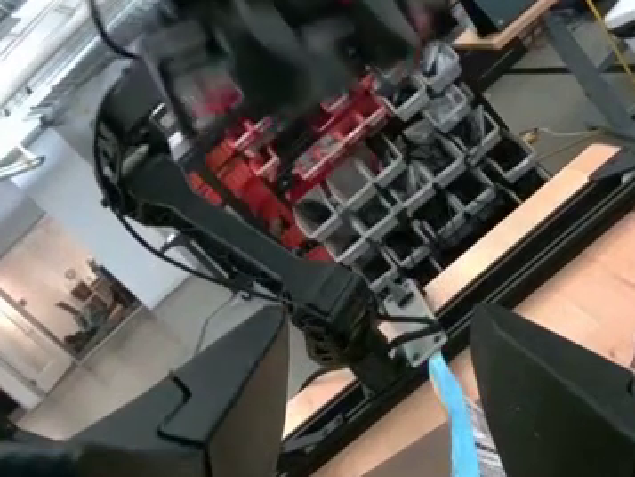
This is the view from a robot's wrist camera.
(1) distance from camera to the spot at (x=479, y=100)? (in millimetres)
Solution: 2185 millimetres
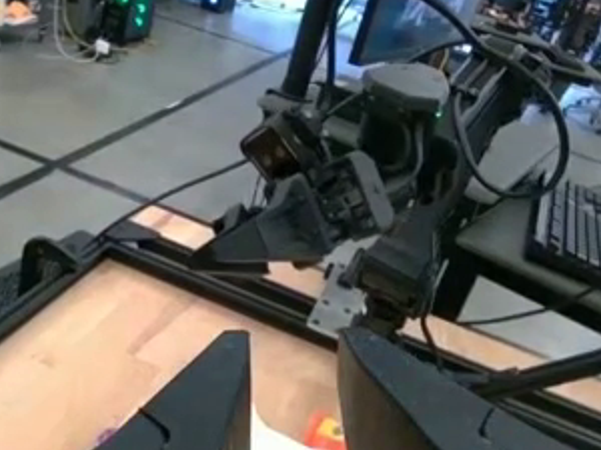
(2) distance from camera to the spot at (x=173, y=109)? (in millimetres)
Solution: 4018 millimetres
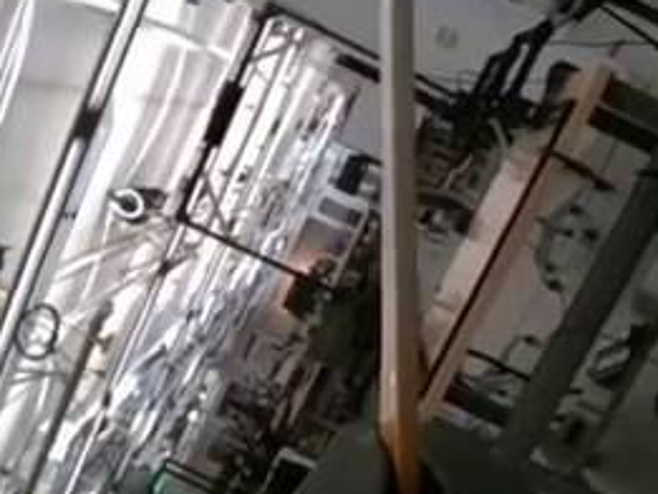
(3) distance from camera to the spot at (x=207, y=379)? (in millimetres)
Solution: 4704 millimetres
